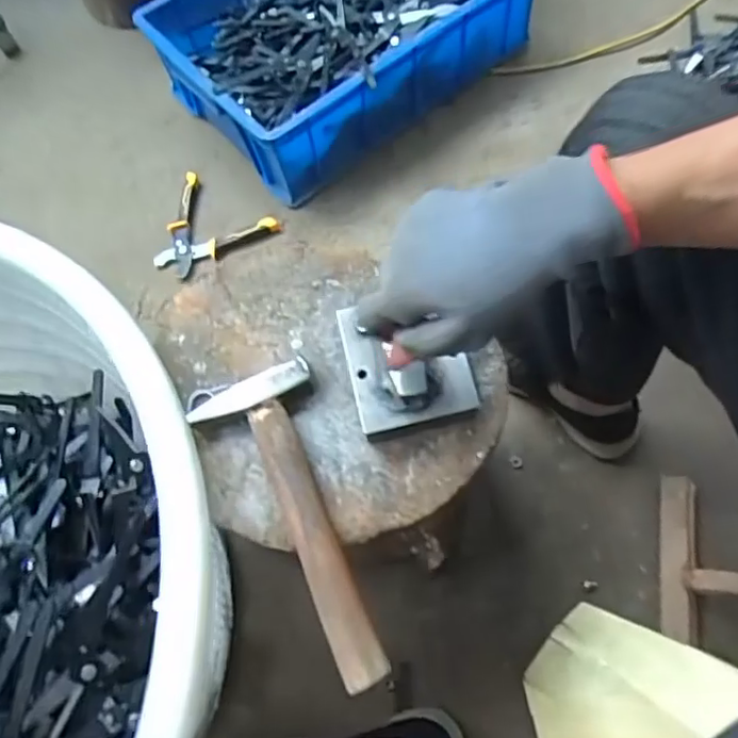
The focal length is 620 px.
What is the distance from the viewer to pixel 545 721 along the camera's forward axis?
0.644 meters

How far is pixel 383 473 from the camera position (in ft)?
1.448

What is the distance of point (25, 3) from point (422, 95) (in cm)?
79.5

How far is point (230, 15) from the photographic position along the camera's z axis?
907 mm

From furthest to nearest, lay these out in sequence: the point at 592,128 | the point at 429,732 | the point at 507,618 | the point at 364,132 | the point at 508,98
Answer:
1. the point at 508,98
2. the point at 364,132
3. the point at 507,618
4. the point at 429,732
5. the point at 592,128

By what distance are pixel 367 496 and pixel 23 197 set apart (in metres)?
0.788

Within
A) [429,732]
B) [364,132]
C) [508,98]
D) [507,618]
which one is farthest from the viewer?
[508,98]

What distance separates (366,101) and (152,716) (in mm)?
727

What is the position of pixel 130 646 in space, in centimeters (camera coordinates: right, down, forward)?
(-20.9, 24.4, 57.7)

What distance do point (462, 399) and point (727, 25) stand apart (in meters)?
0.957

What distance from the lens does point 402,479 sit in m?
0.439

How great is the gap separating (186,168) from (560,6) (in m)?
0.727

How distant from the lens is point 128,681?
566mm

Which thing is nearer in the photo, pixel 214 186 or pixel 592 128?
pixel 592 128

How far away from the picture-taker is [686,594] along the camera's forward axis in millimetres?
645

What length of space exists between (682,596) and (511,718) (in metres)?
0.213

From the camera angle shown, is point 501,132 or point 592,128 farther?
point 501,132

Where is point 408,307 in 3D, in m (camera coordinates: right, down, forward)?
(0.020, -0.032, 0.310)

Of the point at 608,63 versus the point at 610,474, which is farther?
the point at 608,63

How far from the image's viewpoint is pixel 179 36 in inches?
34.83

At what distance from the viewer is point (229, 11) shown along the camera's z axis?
2.971 feet

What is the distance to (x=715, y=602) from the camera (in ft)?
2.206

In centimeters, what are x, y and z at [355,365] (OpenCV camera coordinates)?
(-0.9, -0.3, 43.3)
